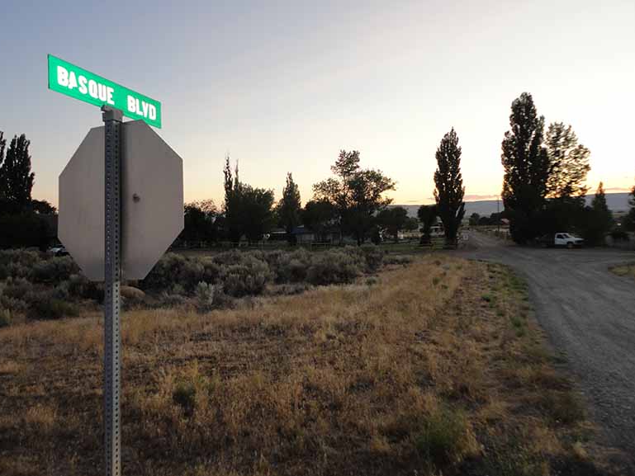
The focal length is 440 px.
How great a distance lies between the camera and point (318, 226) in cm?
7676

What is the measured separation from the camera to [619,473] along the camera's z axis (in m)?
3.97

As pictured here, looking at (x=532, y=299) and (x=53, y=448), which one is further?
(x=532, y=299)

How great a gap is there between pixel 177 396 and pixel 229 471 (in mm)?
2003

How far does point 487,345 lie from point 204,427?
20.3ft

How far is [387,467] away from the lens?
4.03 meters

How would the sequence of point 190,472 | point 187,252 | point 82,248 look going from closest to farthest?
point 82,248
point 190,472
point 187,252

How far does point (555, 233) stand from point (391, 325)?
168 ft

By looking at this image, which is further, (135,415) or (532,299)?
(532,299)

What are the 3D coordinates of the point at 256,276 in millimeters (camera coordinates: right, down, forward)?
(-2577, 1637, 18637)

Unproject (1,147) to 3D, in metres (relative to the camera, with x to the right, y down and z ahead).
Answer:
(-44.32, -12.71, 61.53)

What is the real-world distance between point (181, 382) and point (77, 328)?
5.42 metres

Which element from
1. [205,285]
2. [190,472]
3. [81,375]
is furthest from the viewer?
[205,285]

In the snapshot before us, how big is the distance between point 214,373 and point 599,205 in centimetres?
6081

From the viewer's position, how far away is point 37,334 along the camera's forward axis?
946 centimetres

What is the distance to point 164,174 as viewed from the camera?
2.71m

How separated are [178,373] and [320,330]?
3.62 metres

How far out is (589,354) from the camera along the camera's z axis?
8.35m

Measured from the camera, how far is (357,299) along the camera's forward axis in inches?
567

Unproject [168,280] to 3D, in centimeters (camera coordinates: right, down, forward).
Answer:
(-660, 187, 1959)

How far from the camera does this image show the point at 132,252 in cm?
269

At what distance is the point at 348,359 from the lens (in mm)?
7371

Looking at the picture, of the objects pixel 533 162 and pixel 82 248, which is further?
pixel 533 162
